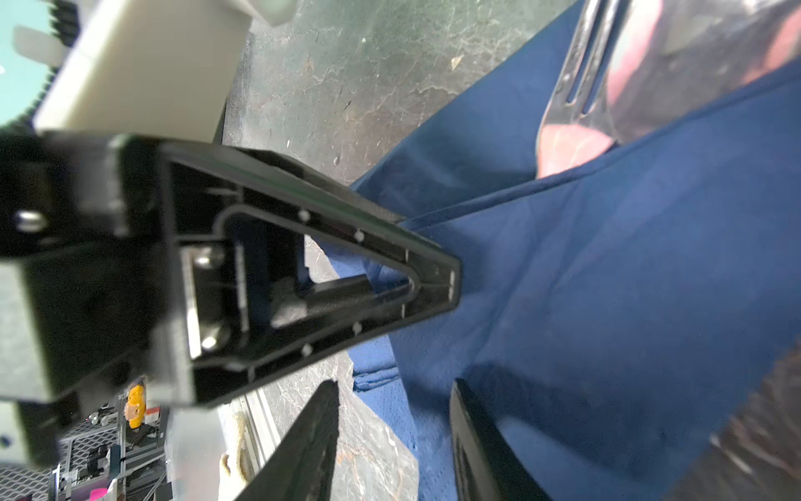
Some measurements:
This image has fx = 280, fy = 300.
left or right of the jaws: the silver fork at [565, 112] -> Right.
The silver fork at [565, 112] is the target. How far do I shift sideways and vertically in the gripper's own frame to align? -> Right: 5.7 cm, then up: 8.1 cm.
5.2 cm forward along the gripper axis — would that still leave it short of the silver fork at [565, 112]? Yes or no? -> No.
